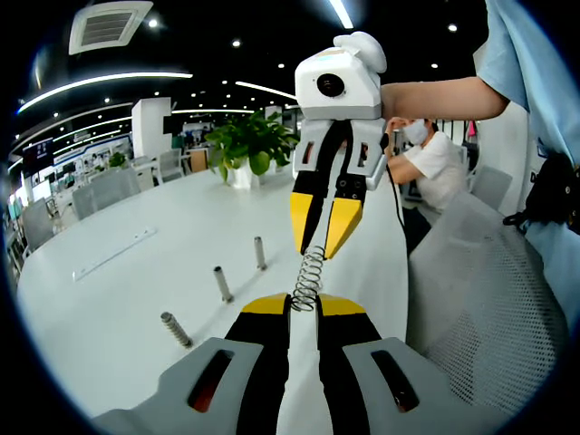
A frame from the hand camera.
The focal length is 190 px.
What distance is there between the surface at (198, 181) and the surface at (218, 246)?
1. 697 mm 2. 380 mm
1
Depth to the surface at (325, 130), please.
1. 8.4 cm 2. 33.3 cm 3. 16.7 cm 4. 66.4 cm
3
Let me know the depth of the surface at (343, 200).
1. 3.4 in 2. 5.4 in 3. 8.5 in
2
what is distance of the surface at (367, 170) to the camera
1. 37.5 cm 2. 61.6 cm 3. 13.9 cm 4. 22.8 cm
3
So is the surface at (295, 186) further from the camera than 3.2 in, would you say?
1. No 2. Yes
2
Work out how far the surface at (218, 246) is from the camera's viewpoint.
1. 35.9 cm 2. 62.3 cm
1
